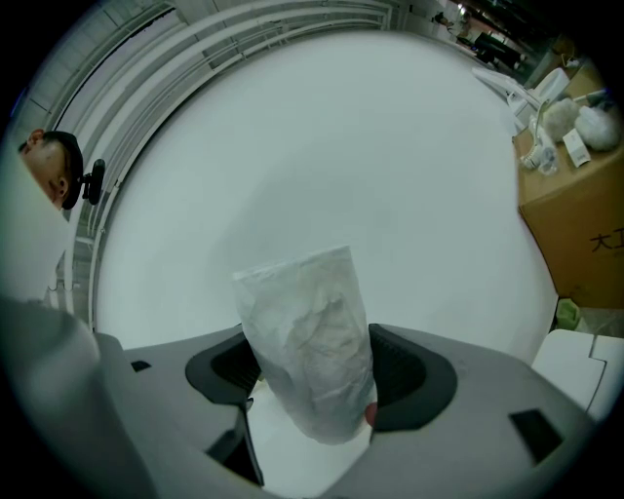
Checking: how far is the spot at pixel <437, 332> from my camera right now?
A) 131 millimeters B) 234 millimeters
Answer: B) 234 millimeters
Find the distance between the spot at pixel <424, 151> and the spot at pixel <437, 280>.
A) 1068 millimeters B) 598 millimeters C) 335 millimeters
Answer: C) 335 millimeters
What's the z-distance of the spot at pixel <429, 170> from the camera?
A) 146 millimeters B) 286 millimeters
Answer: B) 286 millimeters
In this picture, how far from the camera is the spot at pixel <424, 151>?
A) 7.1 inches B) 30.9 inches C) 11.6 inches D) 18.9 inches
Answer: C) 11.6 inches
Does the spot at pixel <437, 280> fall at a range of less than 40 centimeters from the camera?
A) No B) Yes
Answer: B) Yes
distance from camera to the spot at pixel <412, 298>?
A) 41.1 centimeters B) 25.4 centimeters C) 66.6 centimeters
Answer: B) 25.4 centimeters
